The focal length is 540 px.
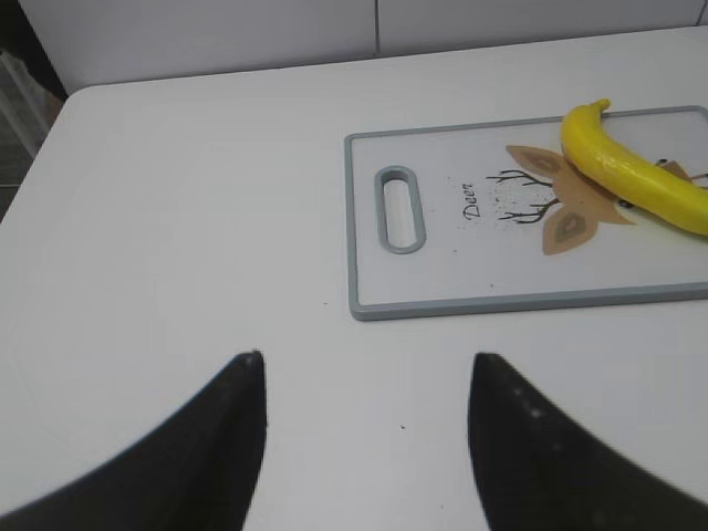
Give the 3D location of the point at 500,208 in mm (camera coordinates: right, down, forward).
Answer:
(128, -36, 485)

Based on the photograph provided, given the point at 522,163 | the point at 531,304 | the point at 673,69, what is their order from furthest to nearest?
the point at 673,69 → the point at 522,163 → the point at 531,304

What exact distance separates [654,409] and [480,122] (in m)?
0.33

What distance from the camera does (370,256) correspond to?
1.515 feet

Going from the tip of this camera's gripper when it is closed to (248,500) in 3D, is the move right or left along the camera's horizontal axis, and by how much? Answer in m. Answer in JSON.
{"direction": "left", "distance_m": 0.023}

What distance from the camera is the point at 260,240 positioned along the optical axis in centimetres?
48.7

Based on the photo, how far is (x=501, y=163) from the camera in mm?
525

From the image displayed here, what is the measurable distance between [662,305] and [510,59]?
14.38 inches

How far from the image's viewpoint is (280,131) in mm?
594

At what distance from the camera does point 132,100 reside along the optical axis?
656 mm

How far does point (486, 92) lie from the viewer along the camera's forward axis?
61.2 cm

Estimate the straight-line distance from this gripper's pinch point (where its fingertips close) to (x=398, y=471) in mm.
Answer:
251

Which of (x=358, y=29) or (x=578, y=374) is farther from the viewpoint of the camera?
(x=358, y=29)

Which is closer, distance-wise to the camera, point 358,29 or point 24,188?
point 24,188

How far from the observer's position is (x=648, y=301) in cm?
41.4

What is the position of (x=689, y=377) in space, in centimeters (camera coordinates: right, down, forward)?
(22.6, 8.7, 37.1)

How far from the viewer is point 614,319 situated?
0.41 metres

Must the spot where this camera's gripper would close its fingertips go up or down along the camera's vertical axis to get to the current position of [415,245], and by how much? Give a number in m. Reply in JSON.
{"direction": "up", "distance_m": 0.036}

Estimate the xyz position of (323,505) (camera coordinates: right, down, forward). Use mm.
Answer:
(-20, 157, 335)

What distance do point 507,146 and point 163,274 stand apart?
13.67 inches

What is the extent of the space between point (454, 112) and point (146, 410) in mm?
419

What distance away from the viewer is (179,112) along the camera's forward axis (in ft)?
2.07

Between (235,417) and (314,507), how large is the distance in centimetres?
27.2

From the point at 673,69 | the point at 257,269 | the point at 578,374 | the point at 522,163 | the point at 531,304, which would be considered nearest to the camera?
the point at 578,374

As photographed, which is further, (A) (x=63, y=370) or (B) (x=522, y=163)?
(B) (x=522, y=163)

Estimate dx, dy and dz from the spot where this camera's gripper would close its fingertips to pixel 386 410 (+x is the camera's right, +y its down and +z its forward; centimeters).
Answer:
(1.8, 7.9, 25.2)

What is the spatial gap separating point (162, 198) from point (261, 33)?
0.25 metres
